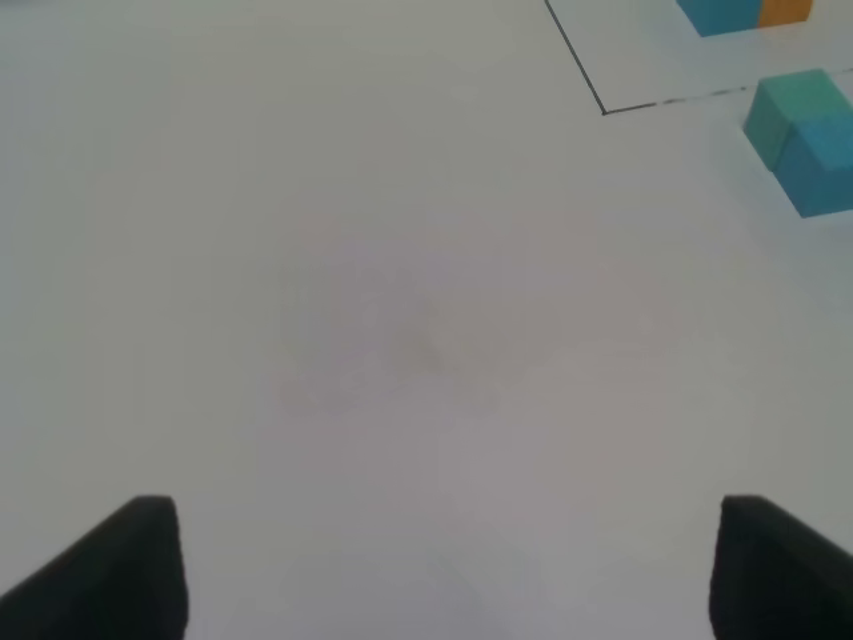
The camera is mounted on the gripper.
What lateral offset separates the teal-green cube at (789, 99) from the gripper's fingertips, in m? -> right 0.207 meters
